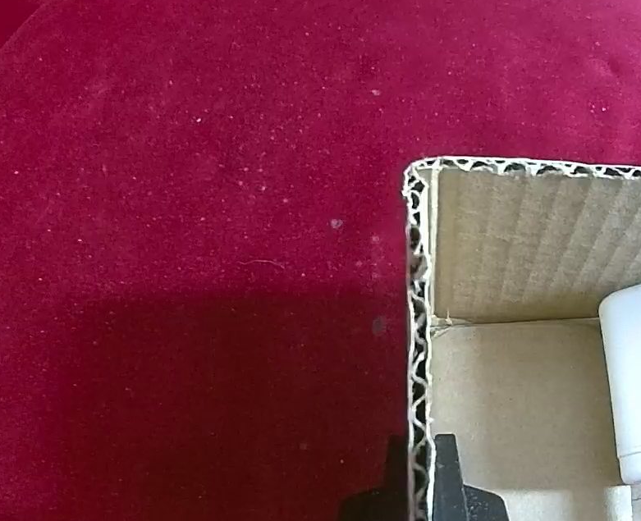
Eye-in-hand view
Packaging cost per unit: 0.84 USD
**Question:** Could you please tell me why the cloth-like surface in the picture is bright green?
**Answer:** The surface is actually a deep red, not bright green.

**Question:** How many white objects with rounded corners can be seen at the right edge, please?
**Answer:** Just one.

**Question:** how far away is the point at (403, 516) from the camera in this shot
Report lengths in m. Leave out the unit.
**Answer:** 0.077

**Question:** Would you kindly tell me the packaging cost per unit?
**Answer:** The packaging cost is 0.84 USD per unit.

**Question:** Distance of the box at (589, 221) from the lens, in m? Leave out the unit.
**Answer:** 0.092

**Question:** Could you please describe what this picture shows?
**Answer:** An open cardboard container with a smooth white object partly visible inside sits on a deep red, speckled surface, with dark gripper fingers at the bottom edge.

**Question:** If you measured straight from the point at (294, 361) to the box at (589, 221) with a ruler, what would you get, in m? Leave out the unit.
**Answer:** 0.089

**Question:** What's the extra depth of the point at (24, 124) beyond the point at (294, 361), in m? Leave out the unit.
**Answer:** 0.092

